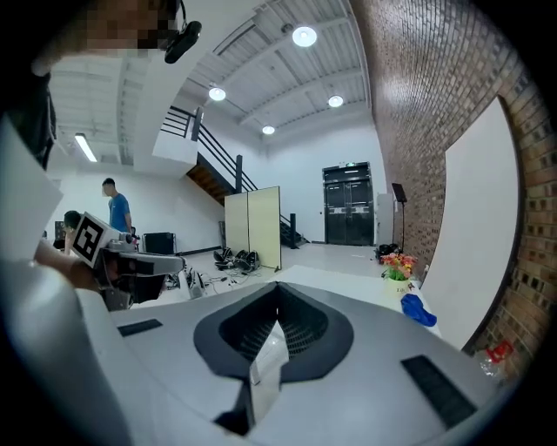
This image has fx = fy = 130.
The z-distance from the camera to the spot at (x=383, y=230) is 11.2 feet.
Of the spot at (x=259, y=167) and the spot at (x=159, y=198), nearest the camera position is the spot at (x=159, y=198).
The photo places the spot at (x=181, y=236) at a depth of 11.8 feet.
The spot at (x=198, y=180) sits 12.8 feet from the camera.
In this image, the depth of the spot at (x=318, y=197) is roughly 18.0 feet.
The Euclidean distance from the spot at (x=383, y=230) to the spot at (x=181, y=236) measures 20.8 feet.
Taking depth into account, the spot at (x=318, y=197) and the spot at (x=198, y=180) are 15.4 feet apart.
The spot at (x=359, y=146) lies at roughly 14.5 feet from the camera.
